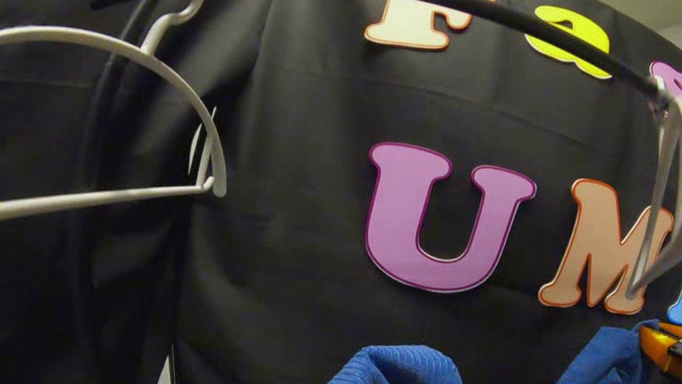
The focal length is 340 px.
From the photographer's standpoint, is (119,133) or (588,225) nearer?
(119,133)

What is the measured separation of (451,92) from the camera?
23.85 inches

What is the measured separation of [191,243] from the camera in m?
0.630

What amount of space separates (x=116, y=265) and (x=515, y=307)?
74.1cm

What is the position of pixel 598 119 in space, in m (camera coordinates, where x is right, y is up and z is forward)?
(0.533, 0.215, 0.546)

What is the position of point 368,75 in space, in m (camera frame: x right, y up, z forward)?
(0.050, 0.268, 0.632)

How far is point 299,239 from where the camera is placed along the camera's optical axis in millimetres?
619

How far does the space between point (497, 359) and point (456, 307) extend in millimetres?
167

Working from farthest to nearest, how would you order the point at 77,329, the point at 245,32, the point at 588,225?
the point at 245,32
the point at 588,225
the point at 77,329

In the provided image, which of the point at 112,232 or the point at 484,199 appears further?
the point at 484,199

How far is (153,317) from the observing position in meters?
0.553

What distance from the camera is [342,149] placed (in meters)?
0.625

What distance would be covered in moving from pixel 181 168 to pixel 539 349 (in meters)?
0.825

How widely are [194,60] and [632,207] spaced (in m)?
0.927

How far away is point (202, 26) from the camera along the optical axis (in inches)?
21.42

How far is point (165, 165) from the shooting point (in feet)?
1.748

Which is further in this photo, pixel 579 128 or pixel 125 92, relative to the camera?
pixel 579 128

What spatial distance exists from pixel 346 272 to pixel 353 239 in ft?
0.232

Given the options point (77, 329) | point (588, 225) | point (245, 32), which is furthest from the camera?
point (245, 32)

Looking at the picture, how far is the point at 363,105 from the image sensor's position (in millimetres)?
627

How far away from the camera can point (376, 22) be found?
0.646 meters

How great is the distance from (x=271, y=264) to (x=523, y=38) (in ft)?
2.535

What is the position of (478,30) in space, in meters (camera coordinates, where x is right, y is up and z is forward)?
(0.282, 0.419, 0.613)
